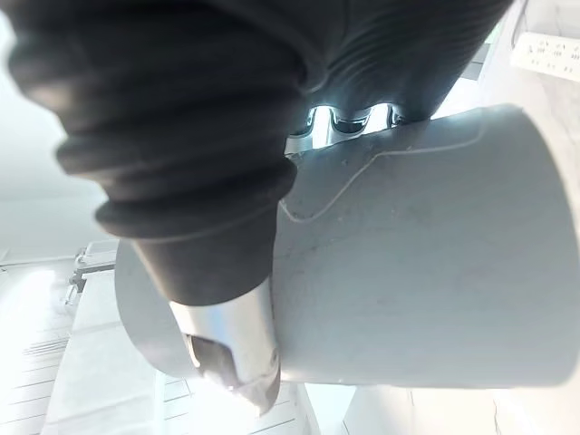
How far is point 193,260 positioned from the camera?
63 mm

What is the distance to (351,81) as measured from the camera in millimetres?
73

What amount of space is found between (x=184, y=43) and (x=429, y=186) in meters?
0.067

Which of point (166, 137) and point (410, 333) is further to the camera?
point (410, 333)

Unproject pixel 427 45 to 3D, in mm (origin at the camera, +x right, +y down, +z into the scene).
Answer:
(32, -41, 61)

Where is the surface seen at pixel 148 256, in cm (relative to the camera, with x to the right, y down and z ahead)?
(-3.2, 0.7, 6.5)

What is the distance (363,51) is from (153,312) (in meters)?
0.108

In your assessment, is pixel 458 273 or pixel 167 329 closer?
pixel 458 273

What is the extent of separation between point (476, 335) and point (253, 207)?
0.072m

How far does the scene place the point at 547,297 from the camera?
7.0 centimetres

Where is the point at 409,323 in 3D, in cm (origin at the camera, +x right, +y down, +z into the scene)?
(3.6, 2.7, 7.8)

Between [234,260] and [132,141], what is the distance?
3.2 cm

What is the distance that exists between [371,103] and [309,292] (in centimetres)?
6.1

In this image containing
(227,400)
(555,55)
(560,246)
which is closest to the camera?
(560,246)

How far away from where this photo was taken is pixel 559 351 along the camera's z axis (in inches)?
2.94

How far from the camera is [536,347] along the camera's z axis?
2.96 inches

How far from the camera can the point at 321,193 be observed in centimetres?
8.7

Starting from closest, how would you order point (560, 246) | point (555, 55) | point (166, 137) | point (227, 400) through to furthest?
point (166, 137) < point (560, 246) < point (227, 400) < point (555, 55)

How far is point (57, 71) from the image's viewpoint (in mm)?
40

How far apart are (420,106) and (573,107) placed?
0.723 m

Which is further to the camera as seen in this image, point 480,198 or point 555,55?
point 555,55

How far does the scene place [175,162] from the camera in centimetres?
4.9

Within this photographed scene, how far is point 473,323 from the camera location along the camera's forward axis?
0.245ft
